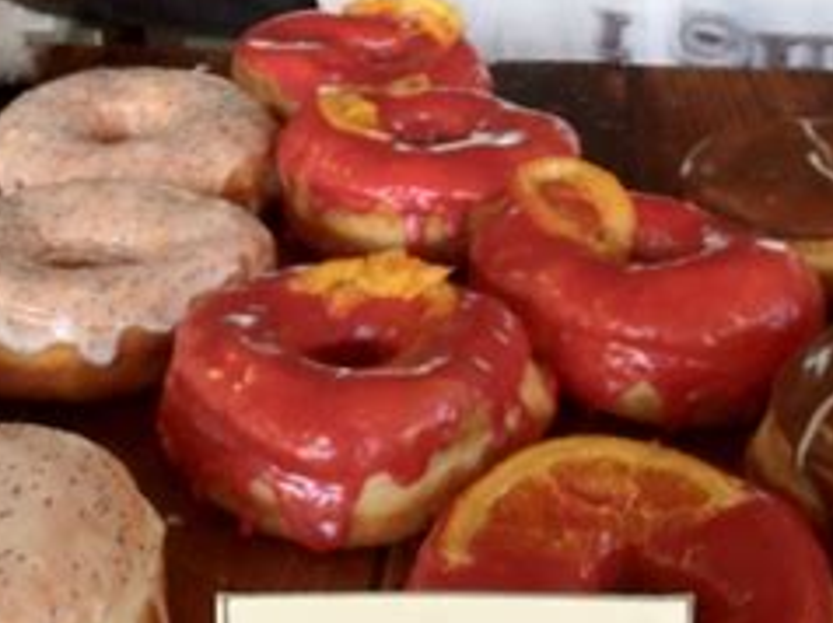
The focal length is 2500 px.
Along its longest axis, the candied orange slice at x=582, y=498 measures 7.1 cm.
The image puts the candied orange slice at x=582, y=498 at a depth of 56.2 cm.
